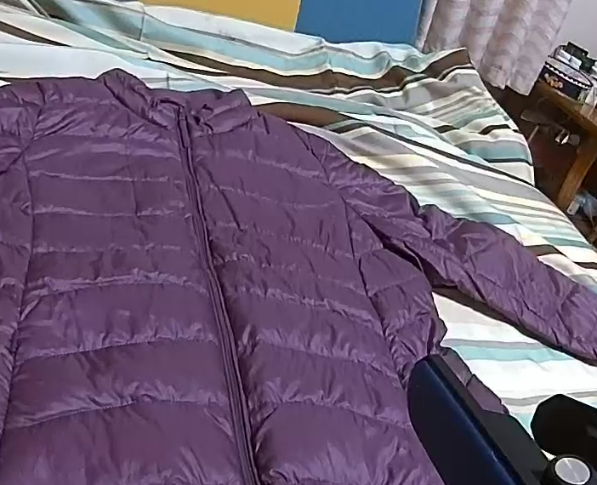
Okay, the spot at (193, 398) versus the spot at (25, 135): which one's closer to the camera?
=> The spot at (193, 398).
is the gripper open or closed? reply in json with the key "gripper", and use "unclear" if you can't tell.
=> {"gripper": "unclear"}
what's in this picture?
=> a purple quilted jacket is laid out on a striped bed cover, with part of a dark gripper showing at the bottom right.
Work out how far the spot at (468, 212) is from the camera's viewpoint.
=> ~67.5 cm.
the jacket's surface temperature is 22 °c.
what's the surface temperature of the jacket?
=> 22 °c
Quick one: the spot at (88, 54) nearer the lens than the spot at (411, 53)? Yes or no?
=> Yes.
Looking at this photo, what's the depth of the purple quilted jacket located at (177, 326)?
=> ~33.6 cm.
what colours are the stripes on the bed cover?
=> white, light blue, brown and beige
